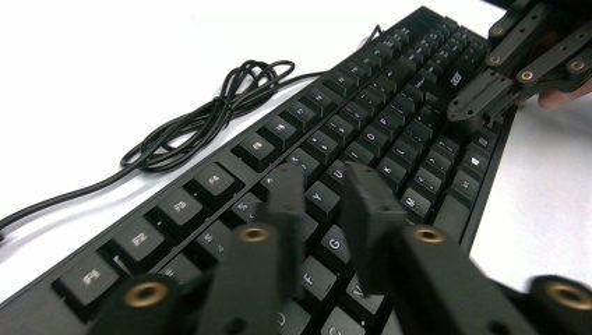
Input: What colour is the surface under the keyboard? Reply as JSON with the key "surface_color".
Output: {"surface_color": "white"}
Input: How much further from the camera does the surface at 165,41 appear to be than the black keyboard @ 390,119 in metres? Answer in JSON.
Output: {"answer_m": 0.036}
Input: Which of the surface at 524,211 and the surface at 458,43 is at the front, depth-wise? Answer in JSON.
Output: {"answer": "surface at 524,211"}
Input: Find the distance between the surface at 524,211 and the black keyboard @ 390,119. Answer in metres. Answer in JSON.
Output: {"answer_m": 0.105}
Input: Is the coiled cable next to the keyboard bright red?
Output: No, it's black.
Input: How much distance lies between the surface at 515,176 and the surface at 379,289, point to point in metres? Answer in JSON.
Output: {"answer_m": 0.187}
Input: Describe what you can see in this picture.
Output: A black computer keyboard with a bundled cable lies on a white surface, with dark gripper fingers in the foreground and another dark jointed gripper reaching over the keyboard's far end.
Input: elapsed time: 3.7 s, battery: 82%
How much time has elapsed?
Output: 3.7 s
